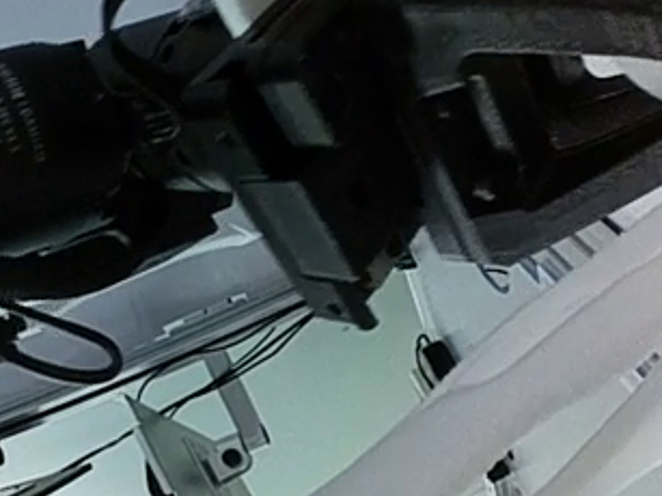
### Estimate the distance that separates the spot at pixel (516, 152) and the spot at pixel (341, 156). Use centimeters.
Around 3.4 centimeters.

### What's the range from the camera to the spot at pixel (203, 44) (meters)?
0.194 meters or so.

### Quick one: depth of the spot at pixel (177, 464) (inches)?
Looks like 31.5 inches.

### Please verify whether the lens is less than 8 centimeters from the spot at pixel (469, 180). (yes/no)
no

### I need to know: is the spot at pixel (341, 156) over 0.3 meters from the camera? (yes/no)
no

